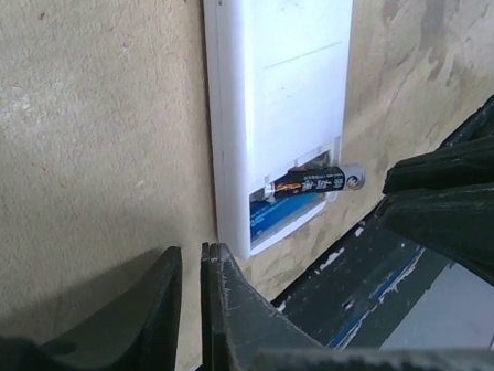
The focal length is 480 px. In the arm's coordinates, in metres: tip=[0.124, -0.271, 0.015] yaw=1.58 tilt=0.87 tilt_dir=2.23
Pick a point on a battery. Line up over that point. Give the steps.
Battery: pixel (328, 179)
Going straight down, the gripper lands at: (180, 240)
Offset right in the picture: about 0.050 m
Offset up in the picture: about 0.014 m
Picture right, in the arm's axes = (cos(yaw), sin(yaw)) = (cos(1.58), sin(1.58)) = (-0.009, 1.000)
Picture up, in the arm's axes = (-sin(yaw), cos(yaw)) = (-1.000, -0.009)
Move = offset right * picture right + offset up * picture up = 0.050 * (-0.009, 1.000) + 0.014 * (-1.000, -0.009) = (-0.014, 0.050) m
New position = tip + move = (0.124, -0.271) + (-0.014, 0.050) = (0.110, -0.221) m
Length of the move = sqrt((-0.014)^2 + 0.050^2) = 0.052 m
Lined up before the move (within 0.02 m)? 0.052 >= 0.02, so no
